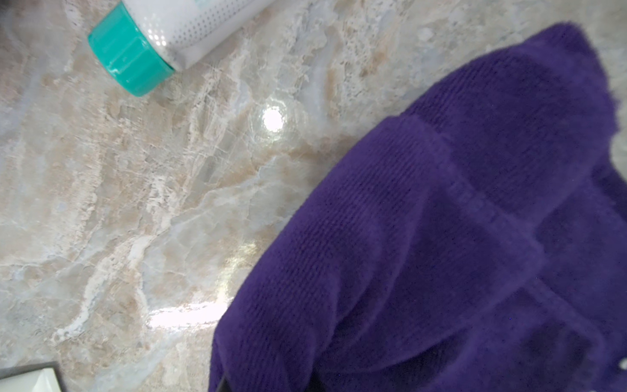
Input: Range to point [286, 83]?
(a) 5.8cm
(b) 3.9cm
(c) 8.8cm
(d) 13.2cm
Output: (d)
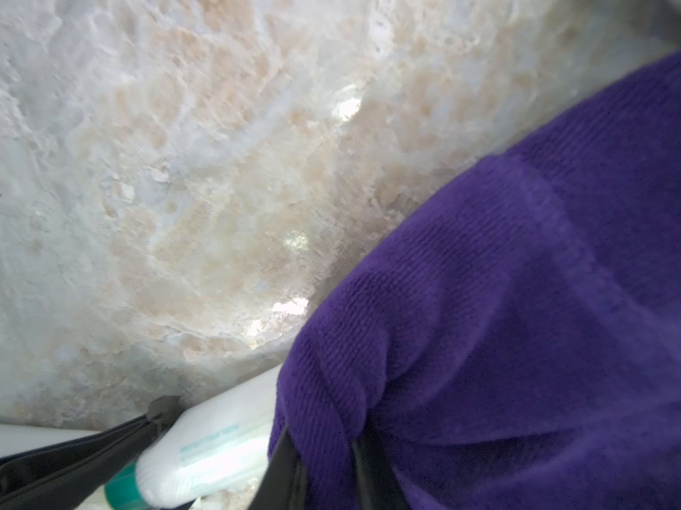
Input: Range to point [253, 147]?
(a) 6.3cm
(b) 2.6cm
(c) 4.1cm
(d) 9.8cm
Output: (d)
